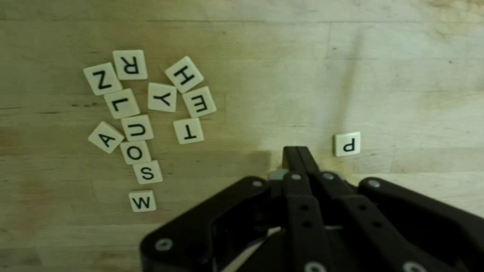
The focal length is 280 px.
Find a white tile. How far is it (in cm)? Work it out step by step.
Position in the image: (130, 62)
Opposite edges: (115, 65), (145, 64)
Span in pixels = √((145 - 115)² + (65 - 64)²) = 30 px
True span ≈ 1.9 cm
Distance from the camera = focal length × true span / span in pixels = 280 × 1.9 / 30 = 17.7 cm
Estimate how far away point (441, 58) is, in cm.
19.1
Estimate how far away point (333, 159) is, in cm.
22.2
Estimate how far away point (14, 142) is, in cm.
20.2
